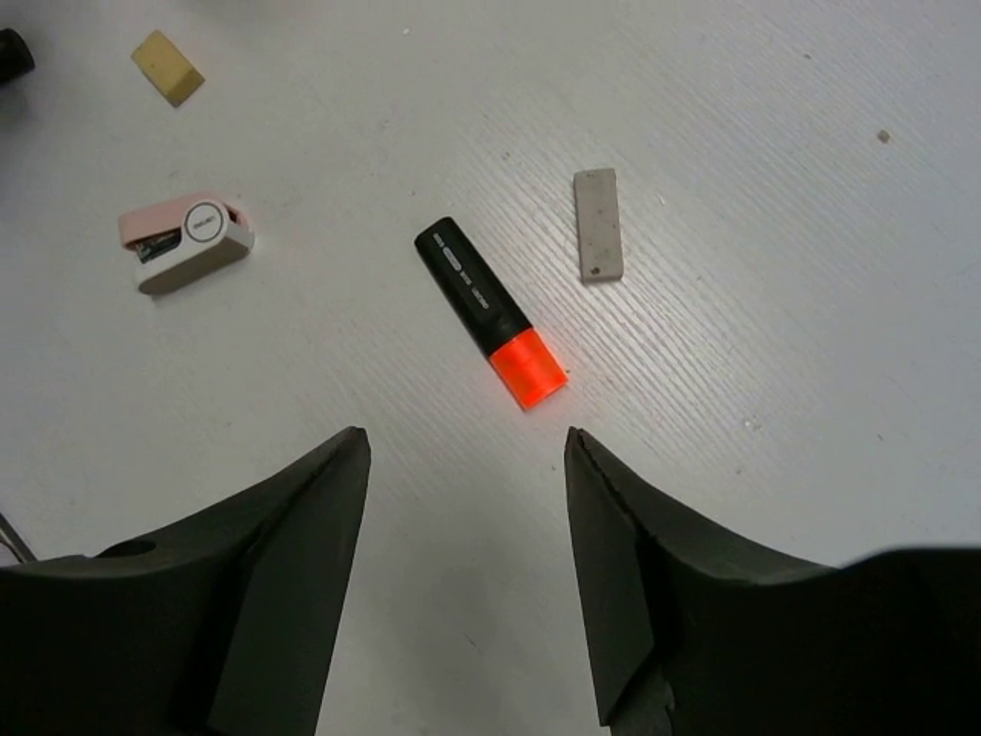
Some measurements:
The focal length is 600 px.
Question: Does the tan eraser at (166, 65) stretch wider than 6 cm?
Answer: No.

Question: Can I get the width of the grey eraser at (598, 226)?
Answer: 2.1 cm.

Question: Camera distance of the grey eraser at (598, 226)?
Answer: 29.6 cm.

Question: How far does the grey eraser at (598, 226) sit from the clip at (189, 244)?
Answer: 20.7 cm.

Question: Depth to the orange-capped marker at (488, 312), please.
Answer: 29.5 cm.

